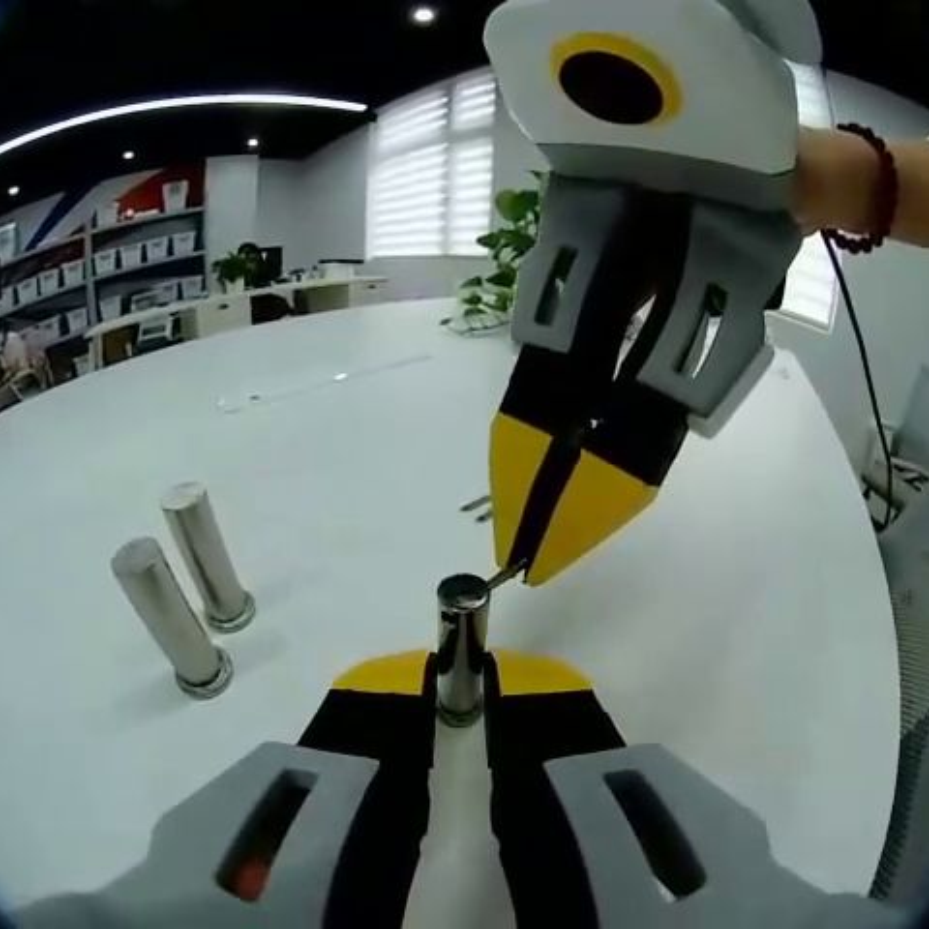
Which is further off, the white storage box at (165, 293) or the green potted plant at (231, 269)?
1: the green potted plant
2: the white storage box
2
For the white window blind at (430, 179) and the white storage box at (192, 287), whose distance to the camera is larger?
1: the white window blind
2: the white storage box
2
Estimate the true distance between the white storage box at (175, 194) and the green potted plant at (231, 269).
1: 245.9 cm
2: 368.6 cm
1
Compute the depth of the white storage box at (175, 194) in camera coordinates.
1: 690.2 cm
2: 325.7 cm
2
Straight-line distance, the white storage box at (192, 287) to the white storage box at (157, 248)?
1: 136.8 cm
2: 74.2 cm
2
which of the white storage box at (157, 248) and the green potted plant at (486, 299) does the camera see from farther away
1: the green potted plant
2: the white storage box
2
